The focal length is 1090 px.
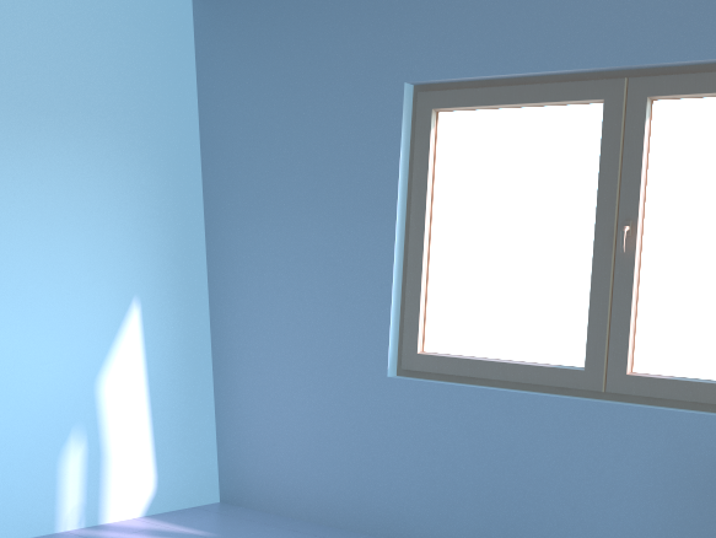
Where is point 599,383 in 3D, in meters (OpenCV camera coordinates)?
(0.93, 0.45, 4.30)

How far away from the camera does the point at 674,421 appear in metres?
4.09

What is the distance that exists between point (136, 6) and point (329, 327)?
1744mm

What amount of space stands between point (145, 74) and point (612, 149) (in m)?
2.16

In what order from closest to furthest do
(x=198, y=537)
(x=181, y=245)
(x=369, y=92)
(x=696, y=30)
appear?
(x=696, y=30), (x=198, y=537), (x=369, y=92), (x=181, y=245)

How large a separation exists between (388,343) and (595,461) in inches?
40.1

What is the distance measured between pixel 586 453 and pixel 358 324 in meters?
1.15

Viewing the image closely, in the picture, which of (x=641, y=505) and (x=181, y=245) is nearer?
(x=641, y=505)

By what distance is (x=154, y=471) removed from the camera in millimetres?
4886

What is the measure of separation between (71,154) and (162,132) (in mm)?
610

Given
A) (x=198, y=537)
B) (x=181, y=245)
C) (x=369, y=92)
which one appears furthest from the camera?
(x=181, y=245)

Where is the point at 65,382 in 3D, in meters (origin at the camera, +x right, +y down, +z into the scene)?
(-1.23, 0.48, 4.49)

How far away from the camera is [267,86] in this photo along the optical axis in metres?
5.16

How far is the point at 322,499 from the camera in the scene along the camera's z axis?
492 cm

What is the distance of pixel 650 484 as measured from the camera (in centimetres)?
413

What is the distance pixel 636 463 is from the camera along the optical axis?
4.16 metres

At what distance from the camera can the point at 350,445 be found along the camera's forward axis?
485 cm

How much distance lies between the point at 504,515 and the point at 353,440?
0.77 meters

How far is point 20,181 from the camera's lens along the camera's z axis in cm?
439

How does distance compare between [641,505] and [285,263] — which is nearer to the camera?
[641,505]

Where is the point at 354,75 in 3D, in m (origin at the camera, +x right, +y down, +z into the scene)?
(-0.02, -0.85, 4.90)

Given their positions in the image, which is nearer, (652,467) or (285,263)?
(652,467)

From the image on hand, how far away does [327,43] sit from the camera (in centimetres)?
498
